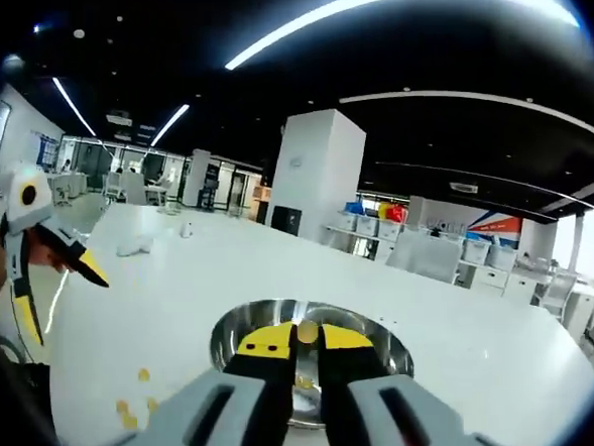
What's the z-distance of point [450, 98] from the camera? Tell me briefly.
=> The estimated depth of point [450, 98] from the camera is 1.9 m.
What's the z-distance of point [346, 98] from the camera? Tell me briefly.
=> The estimated depth of point [346, 98] from the camera is 2.7 m.
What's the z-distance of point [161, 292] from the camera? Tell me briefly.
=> The estimated depth of point [161, 292] from the camera is 0.3 m.
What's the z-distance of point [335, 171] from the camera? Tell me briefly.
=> The estimated depth of point [335, 171] from the camera is 3.1 m.
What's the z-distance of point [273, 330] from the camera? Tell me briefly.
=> The estimated depth of point [273, 330] from the camera is 0.1 m.
